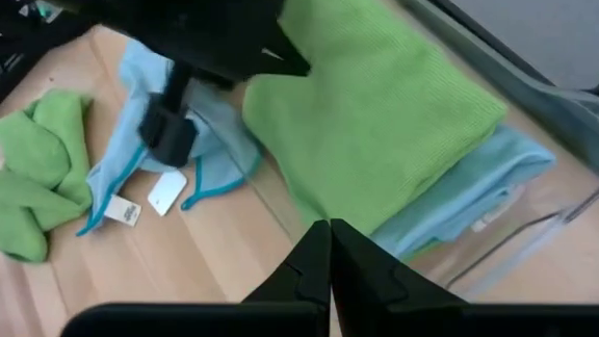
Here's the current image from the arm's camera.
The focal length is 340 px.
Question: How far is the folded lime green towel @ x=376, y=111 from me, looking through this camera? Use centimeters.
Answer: 23.5 cm, roughly.

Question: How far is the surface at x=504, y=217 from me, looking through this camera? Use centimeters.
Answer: 25.4 cm, roughly.

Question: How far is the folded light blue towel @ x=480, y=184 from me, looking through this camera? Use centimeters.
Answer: 20.9 cm, roughly.

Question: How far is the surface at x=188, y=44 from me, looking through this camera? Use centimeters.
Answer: 14.5 cm, roughly.

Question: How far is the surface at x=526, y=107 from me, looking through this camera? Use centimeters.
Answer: 25.9 cm, roughly.

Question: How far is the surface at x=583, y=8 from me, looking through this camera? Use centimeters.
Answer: 25.8 cm, roughly.

